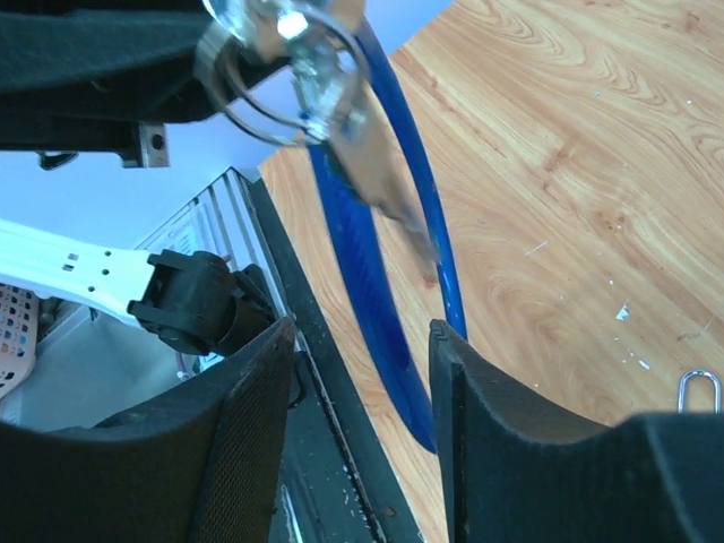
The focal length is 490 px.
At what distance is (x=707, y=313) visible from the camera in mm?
337

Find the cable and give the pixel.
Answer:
(377, 307)

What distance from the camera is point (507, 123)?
511 millimetres

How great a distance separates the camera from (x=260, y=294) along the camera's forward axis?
0.57 metres

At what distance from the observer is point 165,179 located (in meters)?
0.72

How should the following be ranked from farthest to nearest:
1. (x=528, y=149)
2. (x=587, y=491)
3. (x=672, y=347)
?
1. (x=528, y=149)
2. (x=672, y=347)
3. (x=587, y=491)

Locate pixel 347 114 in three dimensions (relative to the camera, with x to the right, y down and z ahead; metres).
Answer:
(-0.003, -0.035, 0.109)

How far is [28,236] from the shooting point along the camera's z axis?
0.43 meters

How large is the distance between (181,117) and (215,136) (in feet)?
1.84

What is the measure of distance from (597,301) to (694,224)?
0.10 meters

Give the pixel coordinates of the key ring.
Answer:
[282,68]

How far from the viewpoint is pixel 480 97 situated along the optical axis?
54.7cm

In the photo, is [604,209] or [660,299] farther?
[604,209]

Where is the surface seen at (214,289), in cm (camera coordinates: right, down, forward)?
(-13.4, 1.6, 44.8)

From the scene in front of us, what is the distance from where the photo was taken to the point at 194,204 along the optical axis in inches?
29.90

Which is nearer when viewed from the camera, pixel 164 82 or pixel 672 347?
pixel 164 82

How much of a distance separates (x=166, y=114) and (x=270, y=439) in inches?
4.87

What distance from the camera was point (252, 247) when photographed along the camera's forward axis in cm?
64.1

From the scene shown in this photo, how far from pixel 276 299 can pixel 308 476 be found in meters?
0.21
